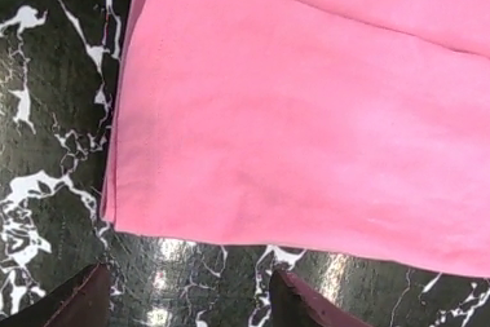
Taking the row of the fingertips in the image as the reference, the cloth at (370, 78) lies above it.
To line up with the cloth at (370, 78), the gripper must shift right.
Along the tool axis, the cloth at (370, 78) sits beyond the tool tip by 14.7 centimetres.
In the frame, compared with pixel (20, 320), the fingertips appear higher.
